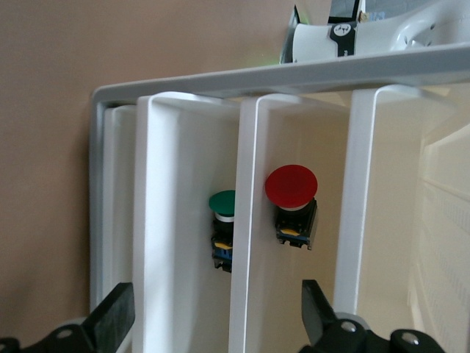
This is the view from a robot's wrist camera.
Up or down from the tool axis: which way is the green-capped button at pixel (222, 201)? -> Up
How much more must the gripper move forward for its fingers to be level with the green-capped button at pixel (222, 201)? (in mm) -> ~103 mm
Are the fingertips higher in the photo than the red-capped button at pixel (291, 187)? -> No
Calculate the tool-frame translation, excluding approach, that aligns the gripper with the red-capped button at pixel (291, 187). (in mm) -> Right by 50 mm / up by 53 mm
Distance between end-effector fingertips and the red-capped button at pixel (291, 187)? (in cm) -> ~8.7 cm
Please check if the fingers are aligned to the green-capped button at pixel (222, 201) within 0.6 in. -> No
